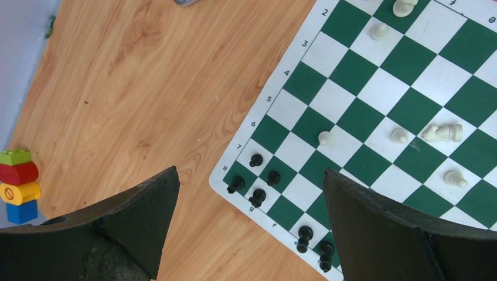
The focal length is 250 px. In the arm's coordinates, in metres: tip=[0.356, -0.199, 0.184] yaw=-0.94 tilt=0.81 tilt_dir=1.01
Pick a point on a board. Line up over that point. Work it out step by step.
Board: at (354, 86)
Spot straight below the gripper: (300, 138)
Offset right in the picture ≈ 0.057 m
Offset up in the picture ≈ 0.061 m
Picture right, in the arm's axes = (cos(yaw), sin(yaw)) = (cos(-0.94), sin(-0.94)) = (0.590, -0.808)
Picture up, in the arm's axes = (-sin(yaw), cos(yaw)) = (0.808, 0.590)
Move = offset right · picture right + offset up · picture up = 0.057 · (0.590, -0.808) + 0.061 · (0.808, 0.590) = (0.083, -0.010) m
New position = tip + move = (0.356, -0.199) + (0.083, -0.010) = (0.439, -0.209) m
Length of the move = √(0.083² + (-0.010)²) = 0.084 m
Lined up already (within 0.02 m)? 0.084 ≥ 0.02, so no
